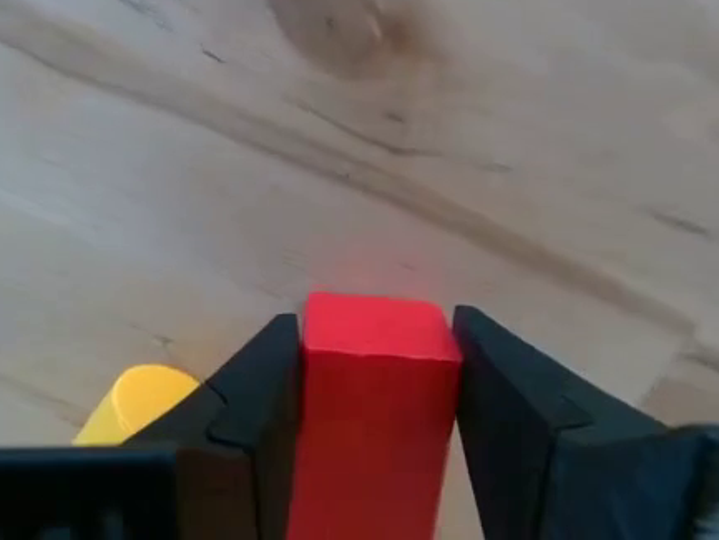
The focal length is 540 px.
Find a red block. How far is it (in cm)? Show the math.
Location: (376, 391)
Opposite edges: (303, 415), (452, 426)
Size in the image = √((452 - 303)² + (426 - 415)²) = 149 px
Physical size ≈ 2.5 cm
Distance from the camera = focal length · physical size / size in the image = 540 · 2.5 / 149 = 9.1 cm
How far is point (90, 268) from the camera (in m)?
0.126
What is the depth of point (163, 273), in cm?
12.5
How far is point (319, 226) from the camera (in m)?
0.119
